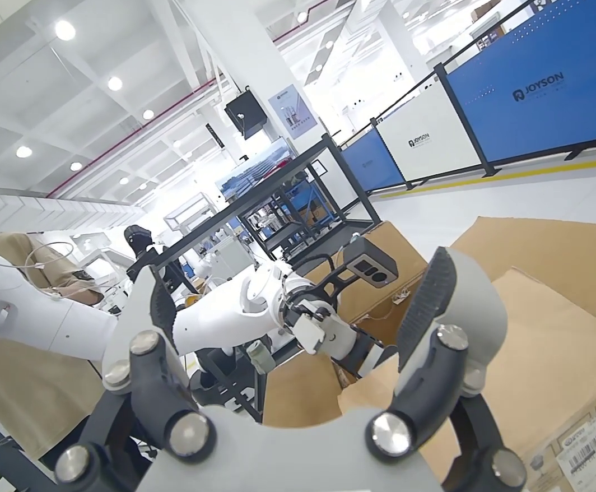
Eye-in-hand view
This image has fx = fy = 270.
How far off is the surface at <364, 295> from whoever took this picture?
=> approximately 0.485 meters
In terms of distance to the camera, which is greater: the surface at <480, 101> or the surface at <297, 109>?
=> the surface at <297, 109>
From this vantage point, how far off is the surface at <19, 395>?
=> approximately 0.689 meters
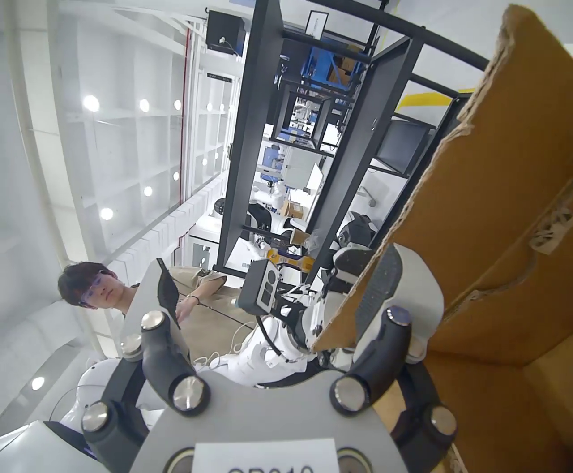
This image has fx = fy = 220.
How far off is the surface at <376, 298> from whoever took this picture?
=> approximately 0.085 meters
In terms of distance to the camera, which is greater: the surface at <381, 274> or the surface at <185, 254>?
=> the surface at <185, 254>
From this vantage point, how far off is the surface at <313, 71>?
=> approximately 2.270 meters
